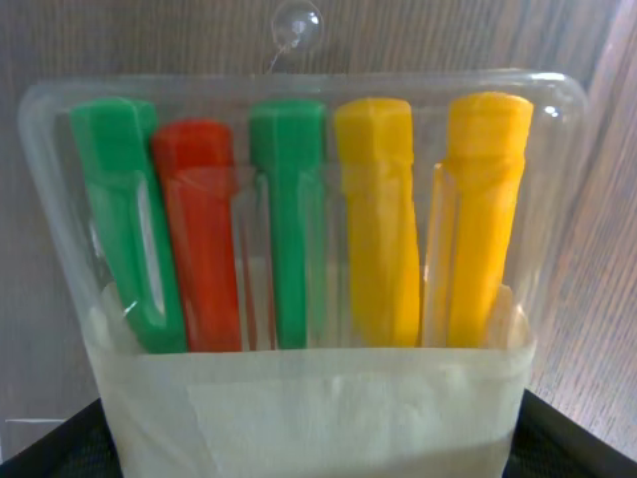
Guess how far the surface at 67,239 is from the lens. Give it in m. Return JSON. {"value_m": 0.120}
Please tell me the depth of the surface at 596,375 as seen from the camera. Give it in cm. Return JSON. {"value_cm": 13.9}
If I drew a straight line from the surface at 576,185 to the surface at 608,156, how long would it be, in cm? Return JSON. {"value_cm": 1.1}
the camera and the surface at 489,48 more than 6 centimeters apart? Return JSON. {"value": true}
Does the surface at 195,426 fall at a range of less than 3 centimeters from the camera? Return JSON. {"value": false}
